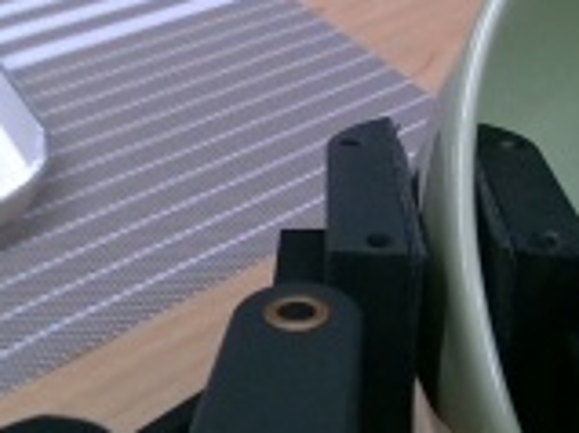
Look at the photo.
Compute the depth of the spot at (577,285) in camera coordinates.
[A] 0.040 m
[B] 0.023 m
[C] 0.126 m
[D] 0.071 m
D
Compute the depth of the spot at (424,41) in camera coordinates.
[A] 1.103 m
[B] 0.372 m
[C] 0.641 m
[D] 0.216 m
B
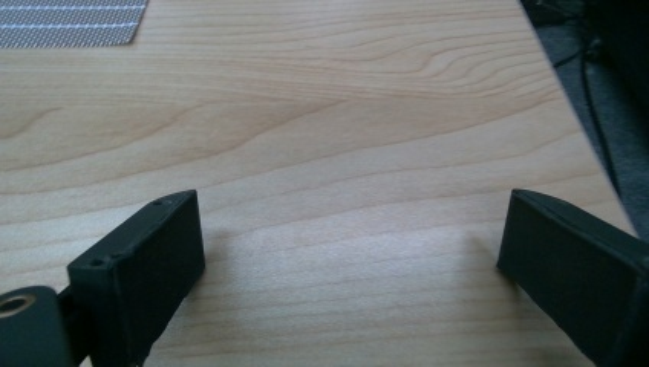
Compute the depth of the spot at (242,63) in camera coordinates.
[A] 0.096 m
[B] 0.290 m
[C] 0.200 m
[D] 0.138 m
D
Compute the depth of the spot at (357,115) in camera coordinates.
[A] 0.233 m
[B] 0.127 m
B
